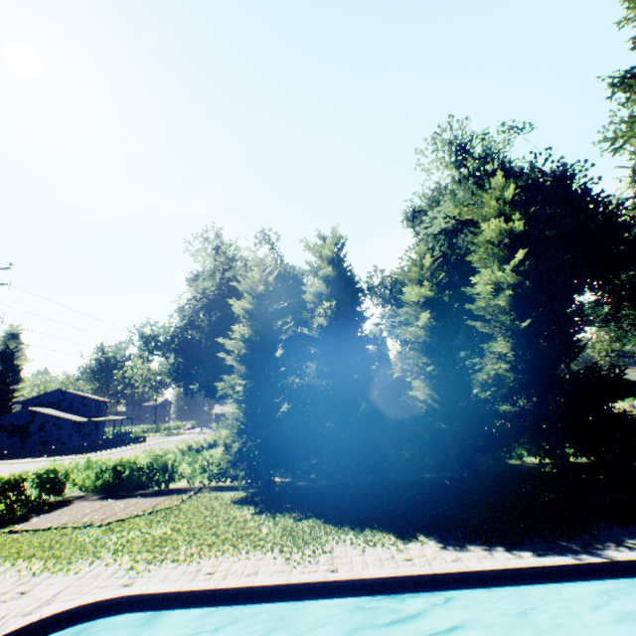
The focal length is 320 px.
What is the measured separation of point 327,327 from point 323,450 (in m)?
5.96

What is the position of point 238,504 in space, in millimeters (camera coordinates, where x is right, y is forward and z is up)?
(-3437, 13664, -8006)

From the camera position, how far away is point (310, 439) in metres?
15.0

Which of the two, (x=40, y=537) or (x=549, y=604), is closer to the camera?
(x=549, y=604)

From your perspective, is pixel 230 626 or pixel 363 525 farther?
pixel 363 525

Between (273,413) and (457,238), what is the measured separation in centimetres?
1969

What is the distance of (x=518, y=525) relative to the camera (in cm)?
939

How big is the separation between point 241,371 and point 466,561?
37.4 feet

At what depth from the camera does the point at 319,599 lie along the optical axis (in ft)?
23.7

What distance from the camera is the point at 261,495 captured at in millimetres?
14695

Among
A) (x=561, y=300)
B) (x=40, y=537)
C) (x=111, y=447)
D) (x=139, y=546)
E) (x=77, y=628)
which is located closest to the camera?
(x=77, y=628)

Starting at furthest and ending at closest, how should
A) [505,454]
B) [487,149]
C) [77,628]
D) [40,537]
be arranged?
1. [487,149]
2. [505,454]
3. [40,537]
4. [77,628]

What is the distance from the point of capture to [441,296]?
1727 centimetres

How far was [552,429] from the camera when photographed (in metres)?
16.2

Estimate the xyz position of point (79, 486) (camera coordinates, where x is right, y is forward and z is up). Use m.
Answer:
(-13.03, 17.41, -9.22)

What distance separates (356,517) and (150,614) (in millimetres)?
6583

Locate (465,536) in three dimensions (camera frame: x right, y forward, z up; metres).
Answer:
(4.23, 9.12, -6.25)

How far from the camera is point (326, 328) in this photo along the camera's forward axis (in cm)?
1662

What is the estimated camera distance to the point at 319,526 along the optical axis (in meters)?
10.6

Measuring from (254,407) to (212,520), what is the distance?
16.7 feet

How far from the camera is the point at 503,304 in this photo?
55.9 feet

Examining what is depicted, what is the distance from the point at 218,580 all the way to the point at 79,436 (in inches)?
2308

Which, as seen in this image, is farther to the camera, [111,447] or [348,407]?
[111,447]
